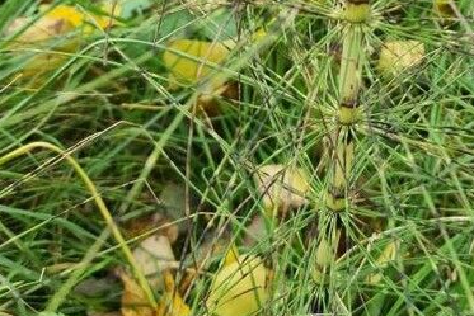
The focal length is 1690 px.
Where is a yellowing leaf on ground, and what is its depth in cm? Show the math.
Position in the image: (51, 36)
Endpoints: (10, 48), (102, 17)
Size in pixels = sqrt((102 - 10)**2 + (48 - 17)**2) = 97 px
True size ~ 5.6 cm
Distance = focal length * true size / size in pixels = 1690 * 5.6 / 97 = 97.6 cm
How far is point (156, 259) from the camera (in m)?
0.920
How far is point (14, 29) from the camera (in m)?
1.008
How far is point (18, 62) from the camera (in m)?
0.959
